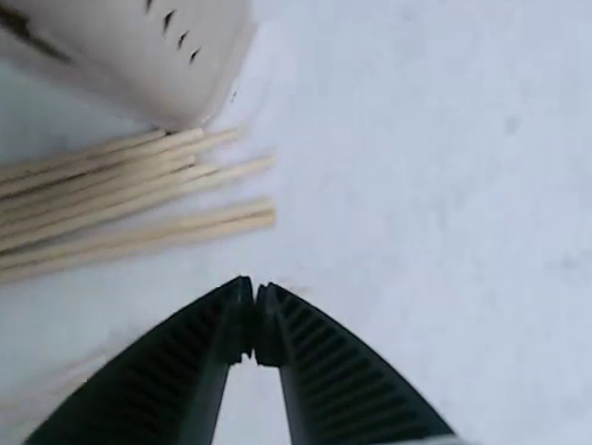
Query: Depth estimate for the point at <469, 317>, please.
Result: 22.5 cm
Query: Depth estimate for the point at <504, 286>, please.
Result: 22.6 cm
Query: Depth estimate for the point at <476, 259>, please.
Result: 22.7 cm
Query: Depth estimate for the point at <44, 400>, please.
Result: 23.1 cm
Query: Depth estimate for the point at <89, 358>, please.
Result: 23.1 cm
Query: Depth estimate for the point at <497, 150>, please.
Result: 23.0 cm
